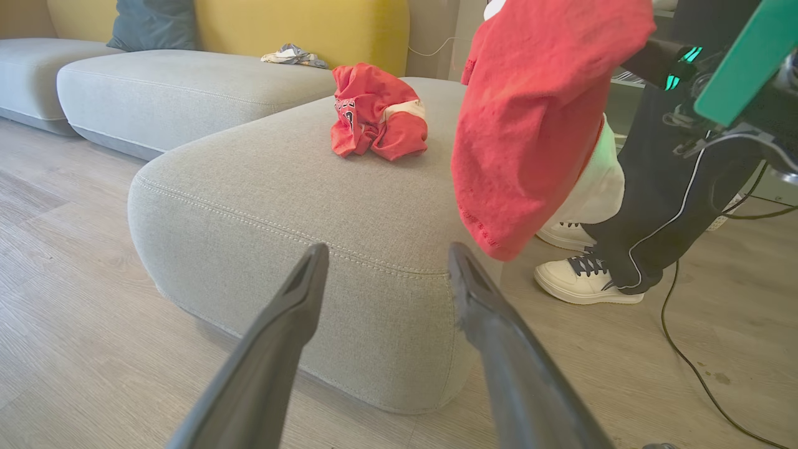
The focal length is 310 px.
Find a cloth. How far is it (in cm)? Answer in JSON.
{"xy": [381, 123], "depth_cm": 46.2}
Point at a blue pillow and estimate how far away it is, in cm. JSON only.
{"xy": [156, 22], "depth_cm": 131.0}
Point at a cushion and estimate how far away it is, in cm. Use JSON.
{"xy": [153, 98], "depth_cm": 93.5}
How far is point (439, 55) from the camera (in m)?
1.383
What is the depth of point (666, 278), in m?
0.867
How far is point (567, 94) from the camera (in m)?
0.164
